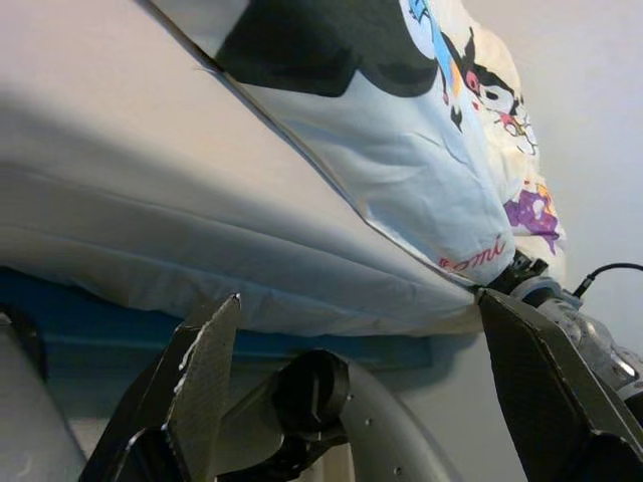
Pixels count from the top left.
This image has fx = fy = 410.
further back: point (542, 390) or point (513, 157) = point (513, 157)
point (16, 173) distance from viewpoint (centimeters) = 17.8
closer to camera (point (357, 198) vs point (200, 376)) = point (200, 376)
